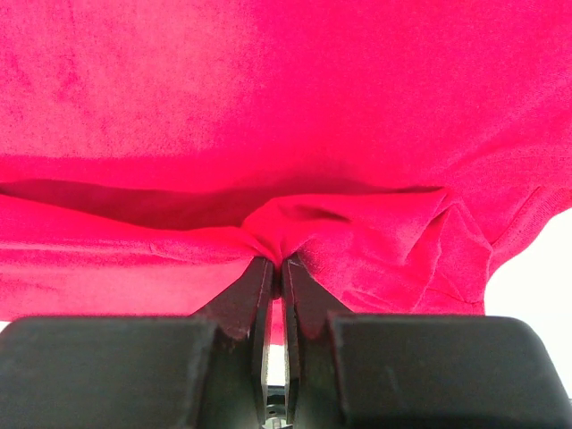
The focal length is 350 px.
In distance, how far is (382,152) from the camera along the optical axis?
0.183 metres

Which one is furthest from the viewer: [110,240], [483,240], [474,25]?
[483,240]

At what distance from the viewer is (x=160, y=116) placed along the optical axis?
0.546 ft

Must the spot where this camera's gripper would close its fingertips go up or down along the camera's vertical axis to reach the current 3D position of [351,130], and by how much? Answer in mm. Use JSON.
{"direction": "up", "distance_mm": 60}

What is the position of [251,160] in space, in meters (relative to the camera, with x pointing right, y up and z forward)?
(-0.017, 0.028, 0.184)

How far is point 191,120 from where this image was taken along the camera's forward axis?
16.8cm

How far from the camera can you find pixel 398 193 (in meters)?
0.196

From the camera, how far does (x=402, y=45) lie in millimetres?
156

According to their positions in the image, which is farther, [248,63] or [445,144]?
[445,144]

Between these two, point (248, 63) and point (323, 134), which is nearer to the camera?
point (248, 63)

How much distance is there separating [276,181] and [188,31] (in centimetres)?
8.3

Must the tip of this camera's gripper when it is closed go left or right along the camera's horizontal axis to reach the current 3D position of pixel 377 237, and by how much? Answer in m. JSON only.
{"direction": "right", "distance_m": 0.051}

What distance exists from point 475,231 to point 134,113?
19.6 cm

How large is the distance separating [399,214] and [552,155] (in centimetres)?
8.8

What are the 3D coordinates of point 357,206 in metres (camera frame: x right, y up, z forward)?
(0.036, 0.004, 0.171)

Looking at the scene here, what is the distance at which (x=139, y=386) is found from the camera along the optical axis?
29mm

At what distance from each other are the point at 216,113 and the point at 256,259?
3.10 inches

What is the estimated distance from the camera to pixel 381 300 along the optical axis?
21.4 centimetres

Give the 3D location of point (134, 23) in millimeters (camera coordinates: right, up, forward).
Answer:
(-62, 78, 144)

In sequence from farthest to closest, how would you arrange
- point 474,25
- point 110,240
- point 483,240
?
point 483,240 > point 110,240 > point 474,25

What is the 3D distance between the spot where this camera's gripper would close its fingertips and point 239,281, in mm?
46

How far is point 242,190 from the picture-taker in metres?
0.194

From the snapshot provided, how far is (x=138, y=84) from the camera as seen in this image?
158mm

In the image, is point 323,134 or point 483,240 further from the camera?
point 483,240

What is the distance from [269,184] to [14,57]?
12.5 centimetres

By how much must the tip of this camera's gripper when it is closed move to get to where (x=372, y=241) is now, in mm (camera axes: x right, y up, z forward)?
(48, 4, 32)

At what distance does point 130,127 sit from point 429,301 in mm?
207
